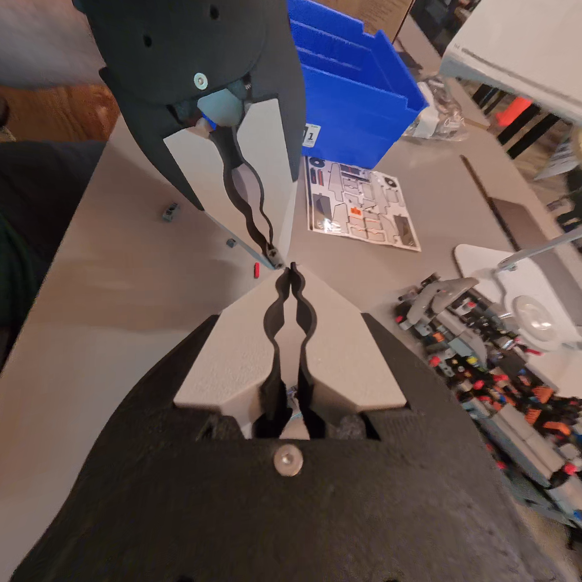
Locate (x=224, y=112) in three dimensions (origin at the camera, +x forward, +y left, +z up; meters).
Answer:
(0.140, 0.038, 0.102)

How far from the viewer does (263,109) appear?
0.12m

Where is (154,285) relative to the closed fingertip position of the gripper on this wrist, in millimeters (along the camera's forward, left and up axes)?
(57, 117, -10)

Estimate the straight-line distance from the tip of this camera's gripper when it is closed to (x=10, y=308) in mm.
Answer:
206

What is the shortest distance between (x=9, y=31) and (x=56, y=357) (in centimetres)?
23.4

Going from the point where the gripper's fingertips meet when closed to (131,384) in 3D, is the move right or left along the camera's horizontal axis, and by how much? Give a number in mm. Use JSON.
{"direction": "left", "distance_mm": 114}

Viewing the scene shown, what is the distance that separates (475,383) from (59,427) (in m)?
0.32

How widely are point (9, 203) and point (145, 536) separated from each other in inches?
14.48

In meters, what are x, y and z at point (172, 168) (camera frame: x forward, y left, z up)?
(0.136, 0.066, 0.068)

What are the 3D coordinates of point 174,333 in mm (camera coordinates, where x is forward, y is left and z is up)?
(197, 94, -34)

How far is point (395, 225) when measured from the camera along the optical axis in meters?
0.34

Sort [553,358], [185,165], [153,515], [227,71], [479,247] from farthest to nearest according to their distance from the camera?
1. [479,247]
2. [553,358]
3. [185,165]
4. [227,71]
5. [153,515]

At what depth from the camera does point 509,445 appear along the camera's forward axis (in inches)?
7.67

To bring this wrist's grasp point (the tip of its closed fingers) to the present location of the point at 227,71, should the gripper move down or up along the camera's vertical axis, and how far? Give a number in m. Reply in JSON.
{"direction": "up", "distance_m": 0.084}

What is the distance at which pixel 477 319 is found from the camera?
0.854 ft

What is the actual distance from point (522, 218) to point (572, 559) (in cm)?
48.5

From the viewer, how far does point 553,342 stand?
1.011ft

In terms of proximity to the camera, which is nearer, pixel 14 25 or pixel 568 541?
pixel 14 25

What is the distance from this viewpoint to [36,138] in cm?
49.0

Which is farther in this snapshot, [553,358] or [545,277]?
[545,277]

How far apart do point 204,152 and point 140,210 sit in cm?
14.6

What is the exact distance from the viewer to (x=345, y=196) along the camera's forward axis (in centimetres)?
33.6

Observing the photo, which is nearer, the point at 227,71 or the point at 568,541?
the point at 227,71

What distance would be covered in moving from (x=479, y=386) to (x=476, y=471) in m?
0.21

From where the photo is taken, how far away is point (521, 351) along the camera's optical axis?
0.777 ft

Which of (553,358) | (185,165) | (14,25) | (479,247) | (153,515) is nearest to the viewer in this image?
(153,515)

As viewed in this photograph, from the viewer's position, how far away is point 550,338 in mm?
305
